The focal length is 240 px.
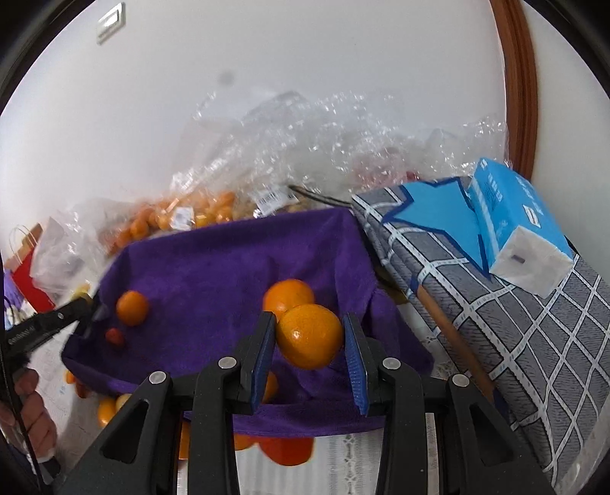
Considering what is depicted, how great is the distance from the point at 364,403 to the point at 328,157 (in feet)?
1.103

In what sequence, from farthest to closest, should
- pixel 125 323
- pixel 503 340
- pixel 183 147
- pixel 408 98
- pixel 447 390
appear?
pixel 183 147, pixel 408 98, pixel 125 323, pixel 503 340, pixel 447 390

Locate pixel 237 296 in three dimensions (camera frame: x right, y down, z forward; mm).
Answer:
(-69, 37, 218)

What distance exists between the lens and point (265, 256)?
256mm

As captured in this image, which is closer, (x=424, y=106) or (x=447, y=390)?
(x=447, y=390)

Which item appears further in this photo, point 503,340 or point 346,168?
point 346,168

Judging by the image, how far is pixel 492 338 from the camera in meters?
0.101

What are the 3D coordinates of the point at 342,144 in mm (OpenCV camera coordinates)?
(53, -177, 333)

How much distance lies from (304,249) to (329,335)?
0.496 ft

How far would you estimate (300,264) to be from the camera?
22.9 cm

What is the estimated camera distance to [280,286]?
167 mm

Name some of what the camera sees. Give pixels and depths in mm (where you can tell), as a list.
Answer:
- blue tissue pack [518, 224]
- orange [309, 338]: 101 mm
- mandarin [131, 308]: 190 mm
- red fruit [114, 336]: 169 mm
- checked cloth [514, 304]

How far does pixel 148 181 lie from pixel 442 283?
54.3cm

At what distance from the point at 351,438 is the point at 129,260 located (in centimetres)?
35.0

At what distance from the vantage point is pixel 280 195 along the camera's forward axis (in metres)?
0.308

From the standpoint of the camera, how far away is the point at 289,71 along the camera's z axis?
29.3 cm

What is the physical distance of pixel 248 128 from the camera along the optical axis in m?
0.337

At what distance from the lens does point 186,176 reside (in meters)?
0.368
